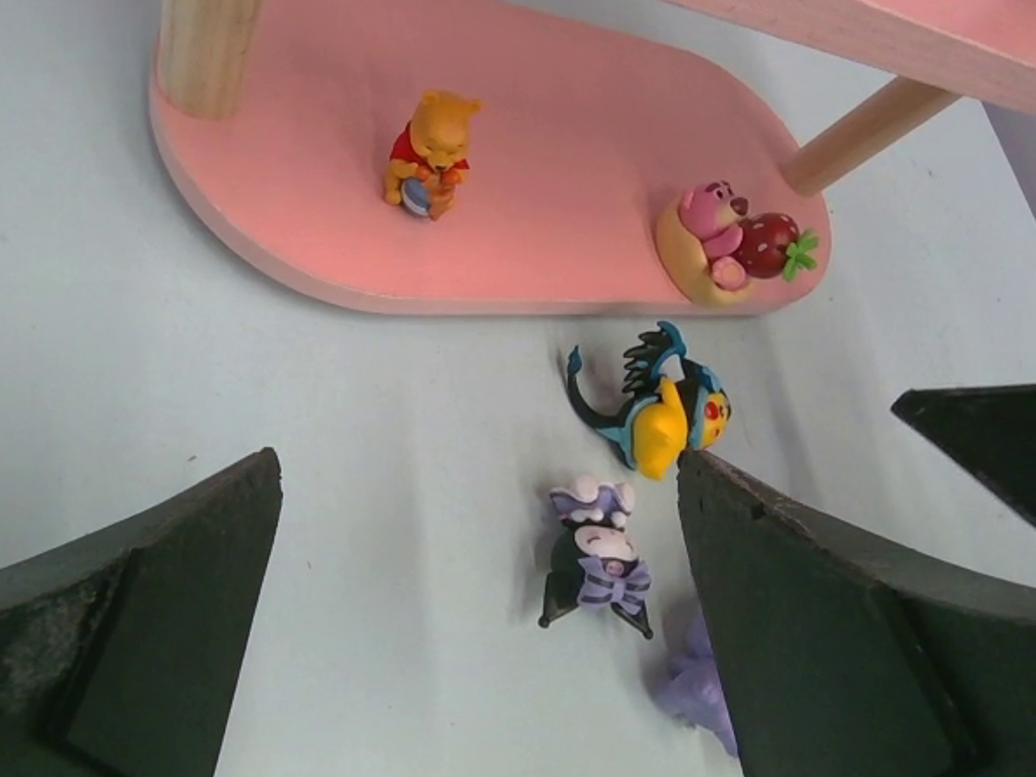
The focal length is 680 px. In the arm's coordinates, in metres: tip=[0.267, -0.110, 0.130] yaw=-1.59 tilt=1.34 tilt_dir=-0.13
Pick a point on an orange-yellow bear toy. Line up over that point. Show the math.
Orange-yellow bear toy: pixel (428, 163)
Where the gripper would land: (329, 560)
Error right in the image ~ 0.009 m
Error up in the image ~ 0.142 m
Image right, in the arm's axes = (cos(yaw), sin(yaw)) = (cos(-1.59), sin(-1.59)) = (-0.019, -1.000)
Image up, in the arm's axes = (-sin(yaw), cos(yaw)) = (1.000, -0.019)
Move = error right * image right + error up * image up = 0.009 * (-0.019, -1.000) + 0.142 * (1.000, -0.019) = (0.142, -0.012) m
Target = tip + move = (0.267, -0.110) + (0.142, -0.012) = (0.409, -0.122) m
Distance to move = sqrt(0.142**2 + (-0.012)**2) = 0.143 m
Lined up already (within 0.02 m)? 0.143 >= 0.02, so no
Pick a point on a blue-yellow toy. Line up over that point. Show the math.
Blue-yellow toy: pixel (669, 416)
Where the gripper would land: (329, 560)
Error right in the image ~ 0.139 m
Error up in the image ~ 0.070 m
Image right, in the arm's axes = (cos(yaw), sin(yaw)) = (cos(-1.59), sin(-1.59)) = (-0.019, -1.000)
Image up, in the arm's axes = (-sin(yaw), cos(yaw)) = (1.000, -0.019)
Move = error right * image right + error up * image up = 0.139 * (-0.019, -1.000) + 0.070 * (1.000, -0.019) = (0.067, -0.140) m
Target = tip + move = (0.267, -0.110) + (0.067, -0.140) = (0.334, -0.250) m
Distance to move = sqrt(0.067**2 + (-0.140)**2) = 0.155 m
Lined up already (within 0.02 m)? 0.155 >= 0.02, so no
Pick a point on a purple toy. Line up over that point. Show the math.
Purple toy: pixel (692, 695)
Where the gripper would land: (329, 560)
Error right in the image ~ 0.145 m
Error up in the image ~ -0.045 m
Image right, in the arm's axes = (cos(yaw), sin(yaw)) = (cos(-1.59), sin(-1.59)) = (-0.019, -1.000)
Image up, in the arm's axes = (-sin(yaw), cos(yaw)) = (1.000, -0.019)
Move = error right * image right + error up * image up = 0.145 * (-0.019, -1.000) + (-0.045) * (1.000, -0.019) = (-0.048, -0.144) m
Target = tip + move = (0.267, -0.110) + (-0.048, -0.144) = (0.219, -0.254) m
Distance to move = sqrt((-0.048)**2 + (-0.144)**2) = 0.152 m
Lined up already (within 0.02 m)? 0.152 >= 0.02, so no
